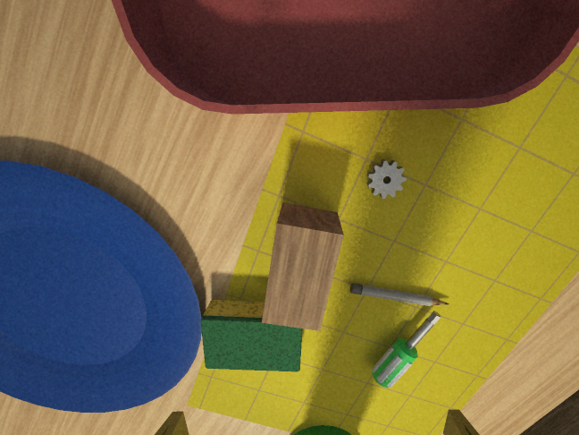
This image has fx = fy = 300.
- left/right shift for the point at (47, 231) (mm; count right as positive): -226
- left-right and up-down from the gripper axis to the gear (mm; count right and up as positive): (60, 60)
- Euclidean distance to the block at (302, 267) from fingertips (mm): 114
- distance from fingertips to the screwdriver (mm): 197
